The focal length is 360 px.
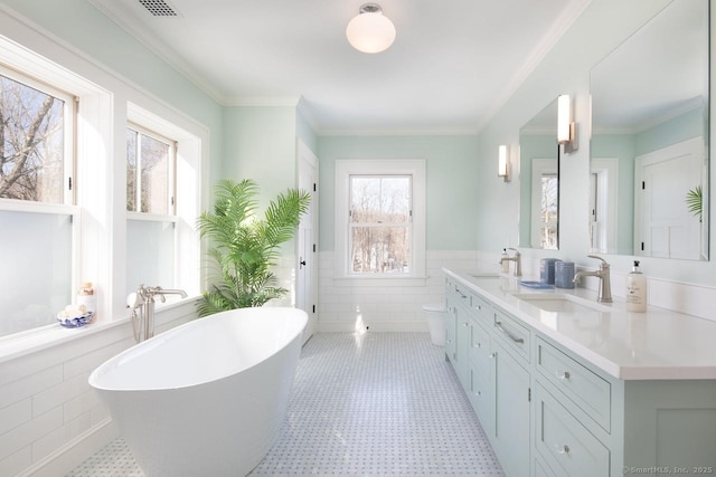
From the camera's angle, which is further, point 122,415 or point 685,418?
point 122,415

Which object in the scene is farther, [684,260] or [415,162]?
[415,162]

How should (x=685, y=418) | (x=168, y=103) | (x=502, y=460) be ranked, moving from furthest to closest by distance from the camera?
(x=168, y=103)
(x=502, y=460)
(x=685, y=418)

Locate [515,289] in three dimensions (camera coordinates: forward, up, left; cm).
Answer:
(213, -30, -93)

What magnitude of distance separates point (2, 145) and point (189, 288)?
173 cm

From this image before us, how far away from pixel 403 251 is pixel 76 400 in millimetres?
3576

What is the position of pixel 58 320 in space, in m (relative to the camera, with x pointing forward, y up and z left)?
(1.99, -0.45, 1.65)

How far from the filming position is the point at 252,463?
1.87 metres

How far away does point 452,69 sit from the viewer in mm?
2971

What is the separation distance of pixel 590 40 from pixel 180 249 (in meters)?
3.35

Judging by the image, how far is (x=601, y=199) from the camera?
1886 millimetres

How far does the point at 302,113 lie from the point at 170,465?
132 inches

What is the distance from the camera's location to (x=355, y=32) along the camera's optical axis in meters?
2.09

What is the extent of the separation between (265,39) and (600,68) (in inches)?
82.9

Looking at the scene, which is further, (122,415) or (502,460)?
(502,460)

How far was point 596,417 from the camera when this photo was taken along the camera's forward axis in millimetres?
989

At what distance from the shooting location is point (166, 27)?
240 centimetres

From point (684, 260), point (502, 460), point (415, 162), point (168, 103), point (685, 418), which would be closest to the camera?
point (685, 418)

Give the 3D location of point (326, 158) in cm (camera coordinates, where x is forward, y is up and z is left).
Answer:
(470, 105, 42)

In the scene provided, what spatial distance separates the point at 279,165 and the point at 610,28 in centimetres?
277

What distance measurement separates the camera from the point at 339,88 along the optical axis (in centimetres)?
338

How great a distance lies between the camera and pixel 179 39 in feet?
8.39

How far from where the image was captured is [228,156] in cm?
367
